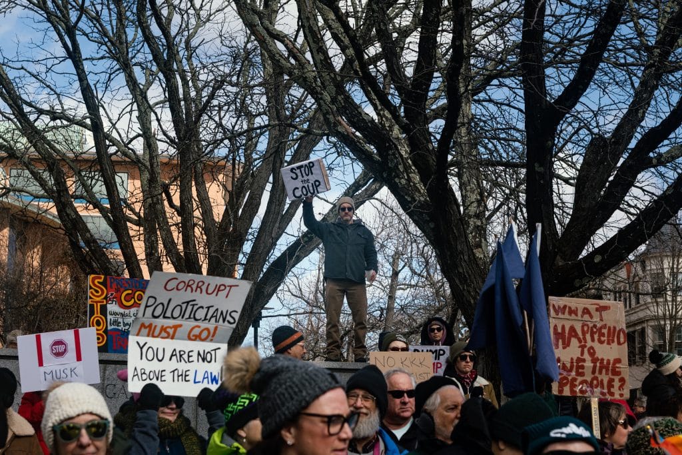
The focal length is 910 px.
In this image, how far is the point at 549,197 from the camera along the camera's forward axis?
8.50 meters

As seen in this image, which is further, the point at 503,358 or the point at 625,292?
the point at 625,292

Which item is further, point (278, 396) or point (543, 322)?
point (543, 322)

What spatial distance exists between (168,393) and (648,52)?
17.9 ft

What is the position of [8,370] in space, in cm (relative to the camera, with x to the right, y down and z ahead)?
(-237, 102, 651)

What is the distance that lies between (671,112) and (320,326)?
23.2 metres

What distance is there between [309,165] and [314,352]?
14.8 metres

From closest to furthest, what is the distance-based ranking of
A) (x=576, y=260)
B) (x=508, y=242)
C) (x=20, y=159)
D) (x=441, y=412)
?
(x=441, y=412)
(x=508, y=242)
(x=576, y=260)
(x=20, y=159)

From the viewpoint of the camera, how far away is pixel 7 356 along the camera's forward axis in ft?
31.0

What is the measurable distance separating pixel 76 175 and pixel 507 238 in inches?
433

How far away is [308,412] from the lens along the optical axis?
337cm

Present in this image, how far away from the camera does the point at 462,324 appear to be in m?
23.7

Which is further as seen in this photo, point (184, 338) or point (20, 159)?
point (20, 159)

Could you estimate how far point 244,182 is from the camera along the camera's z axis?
53.4 feet

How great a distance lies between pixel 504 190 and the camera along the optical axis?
10.7 m

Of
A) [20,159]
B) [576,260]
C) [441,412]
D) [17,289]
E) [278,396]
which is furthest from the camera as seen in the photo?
[17,289]

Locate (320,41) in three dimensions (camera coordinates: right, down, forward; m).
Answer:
(-0.22, -1.99, 9.78)

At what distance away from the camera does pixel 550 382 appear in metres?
6.61

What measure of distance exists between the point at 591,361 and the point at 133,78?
1115 cm

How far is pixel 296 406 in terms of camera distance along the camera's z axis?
3.36 meters

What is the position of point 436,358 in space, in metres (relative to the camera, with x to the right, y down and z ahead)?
(0.96, 1.31, 9.15)

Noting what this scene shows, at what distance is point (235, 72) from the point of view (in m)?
15.4

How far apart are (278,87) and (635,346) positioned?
34.5 metres
